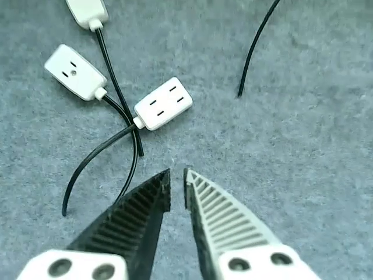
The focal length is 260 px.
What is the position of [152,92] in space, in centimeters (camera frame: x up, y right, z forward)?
(4.4, -3.1, 24.4)

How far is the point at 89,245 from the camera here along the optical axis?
0.265 feet

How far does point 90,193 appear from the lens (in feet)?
0.88

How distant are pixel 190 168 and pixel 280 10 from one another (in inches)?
6.88

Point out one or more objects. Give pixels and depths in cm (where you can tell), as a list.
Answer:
- double outlet block (164,103): 24.2 cm
- black cords (121,99)
- grey table (303,151): 25.6 cm
- single outlet block (74,71): 24.4 cm

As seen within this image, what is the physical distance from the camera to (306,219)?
258 millimetres

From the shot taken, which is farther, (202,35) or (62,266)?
(202,35)

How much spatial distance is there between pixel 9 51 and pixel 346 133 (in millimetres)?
348

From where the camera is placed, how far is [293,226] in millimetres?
259

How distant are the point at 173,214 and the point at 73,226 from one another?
104mm

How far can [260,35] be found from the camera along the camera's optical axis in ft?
0.84

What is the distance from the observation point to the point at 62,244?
0.27 metres

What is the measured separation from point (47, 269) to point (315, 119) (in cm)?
25.1

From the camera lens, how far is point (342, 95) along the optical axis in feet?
0.83

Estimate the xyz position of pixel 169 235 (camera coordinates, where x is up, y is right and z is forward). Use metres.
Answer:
(-0.096, -0.016, 0.266)

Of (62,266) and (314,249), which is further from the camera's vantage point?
(314,249)

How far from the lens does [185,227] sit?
26.5cm
